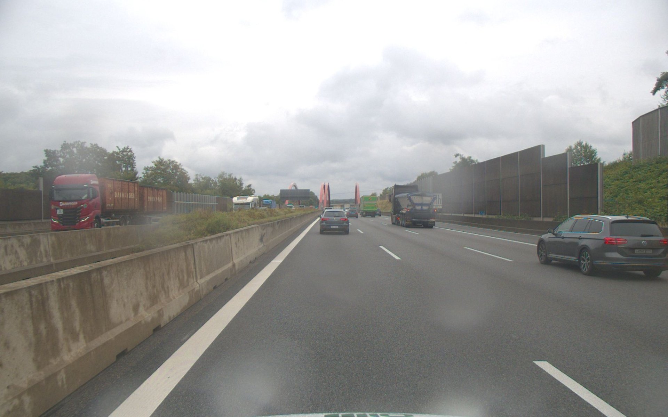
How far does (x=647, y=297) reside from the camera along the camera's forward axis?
33.5 feet

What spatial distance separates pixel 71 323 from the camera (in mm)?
4628

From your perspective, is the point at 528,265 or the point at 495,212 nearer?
the point at 528,265

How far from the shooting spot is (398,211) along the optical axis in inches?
2209

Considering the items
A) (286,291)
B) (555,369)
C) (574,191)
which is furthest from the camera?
(574,191)

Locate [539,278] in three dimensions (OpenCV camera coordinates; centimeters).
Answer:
(455, 160, 1279)

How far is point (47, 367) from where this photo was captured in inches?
166

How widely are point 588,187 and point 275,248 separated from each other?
23.3 meters

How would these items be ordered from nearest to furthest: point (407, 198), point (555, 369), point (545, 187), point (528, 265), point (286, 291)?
point (555, 369) → point (286, 291) → point (528, 265) → point (545, 187) → point (407, 198)

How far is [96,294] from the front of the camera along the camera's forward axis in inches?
205

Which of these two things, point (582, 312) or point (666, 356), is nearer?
point (666, 356)

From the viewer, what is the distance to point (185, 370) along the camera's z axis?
17.3 ft

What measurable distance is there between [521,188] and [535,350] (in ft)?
141

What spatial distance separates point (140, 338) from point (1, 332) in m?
2.47

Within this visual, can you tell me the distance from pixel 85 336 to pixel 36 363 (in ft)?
2.54

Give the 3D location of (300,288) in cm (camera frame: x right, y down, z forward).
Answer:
(-75, 152, 1072)

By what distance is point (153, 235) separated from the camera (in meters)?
19.8

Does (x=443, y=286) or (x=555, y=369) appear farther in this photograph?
(x=443, y=286)

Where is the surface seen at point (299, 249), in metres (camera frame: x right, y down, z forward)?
(-1.48, 1.55, 20.67)

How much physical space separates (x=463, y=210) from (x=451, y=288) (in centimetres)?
5813

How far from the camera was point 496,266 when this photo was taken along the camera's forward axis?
50.1ft

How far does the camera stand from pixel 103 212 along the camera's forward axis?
38497mm

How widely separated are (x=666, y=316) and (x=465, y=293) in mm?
3213
